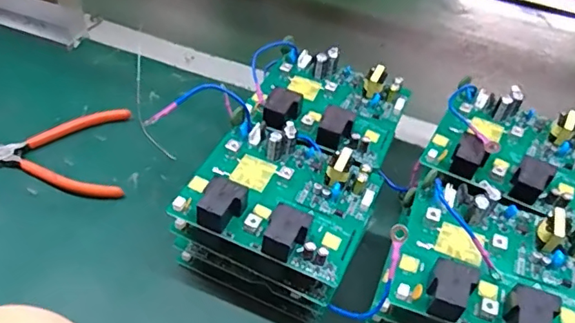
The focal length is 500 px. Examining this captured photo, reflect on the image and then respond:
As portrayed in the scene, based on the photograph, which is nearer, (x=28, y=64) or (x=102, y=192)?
(x=102, y=192)

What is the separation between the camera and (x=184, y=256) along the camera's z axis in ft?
1.343

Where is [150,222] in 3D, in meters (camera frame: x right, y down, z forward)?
(-0.123, 0.055, 0.442)

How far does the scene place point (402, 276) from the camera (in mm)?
325

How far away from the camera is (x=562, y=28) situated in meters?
0.799

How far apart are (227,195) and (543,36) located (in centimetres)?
61.8

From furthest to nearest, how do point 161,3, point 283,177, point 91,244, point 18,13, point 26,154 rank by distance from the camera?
point 161,3
point 18,13
point 26,154
point 91,244
point 283,177

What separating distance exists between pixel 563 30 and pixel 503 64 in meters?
0.161

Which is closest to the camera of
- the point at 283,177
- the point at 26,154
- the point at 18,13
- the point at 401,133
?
the point at 283,177

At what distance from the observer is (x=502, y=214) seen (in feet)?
1.224

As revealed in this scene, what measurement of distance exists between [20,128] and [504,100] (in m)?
0.459

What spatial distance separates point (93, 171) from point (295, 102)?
0.675 ft

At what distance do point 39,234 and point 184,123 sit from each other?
191mm

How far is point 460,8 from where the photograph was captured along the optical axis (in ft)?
2.636

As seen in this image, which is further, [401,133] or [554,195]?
[401,133]

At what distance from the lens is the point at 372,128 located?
44.7cm

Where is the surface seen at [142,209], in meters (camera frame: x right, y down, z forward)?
(-0.132, 0.045, 0.451)

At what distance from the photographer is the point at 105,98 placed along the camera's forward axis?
1.791 feet

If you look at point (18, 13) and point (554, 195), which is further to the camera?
point (18, 13)

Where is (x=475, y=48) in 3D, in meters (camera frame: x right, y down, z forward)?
(0.265, -0.156, 0.732)

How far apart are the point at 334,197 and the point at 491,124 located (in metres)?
0.177

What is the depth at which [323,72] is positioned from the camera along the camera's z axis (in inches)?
19.12

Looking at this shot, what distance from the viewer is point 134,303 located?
0.382 metres
